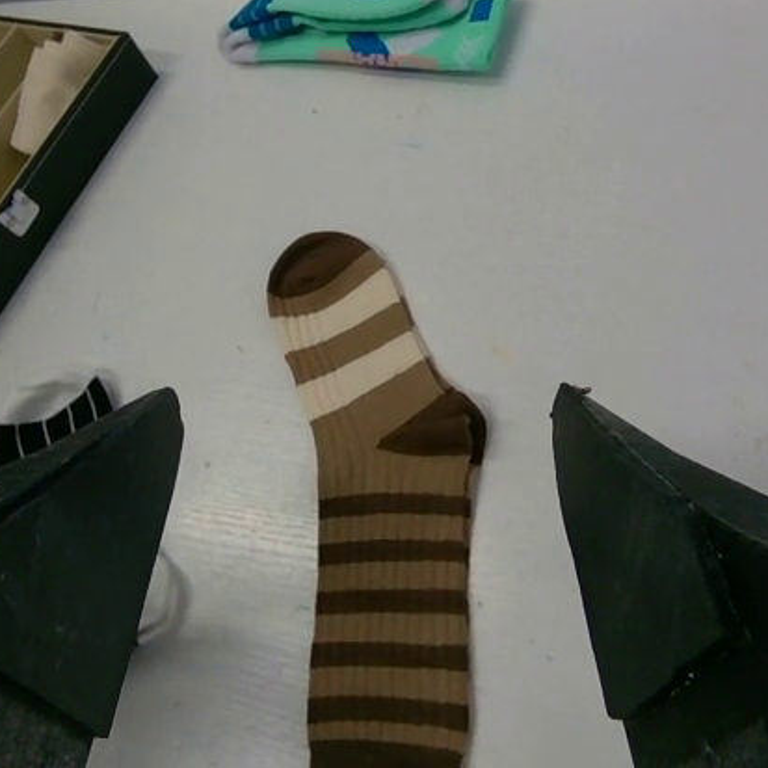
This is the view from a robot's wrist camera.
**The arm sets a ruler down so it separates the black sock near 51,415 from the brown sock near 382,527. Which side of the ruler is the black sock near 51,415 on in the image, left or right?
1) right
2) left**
2) left

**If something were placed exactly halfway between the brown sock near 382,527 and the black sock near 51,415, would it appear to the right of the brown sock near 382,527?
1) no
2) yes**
1) no

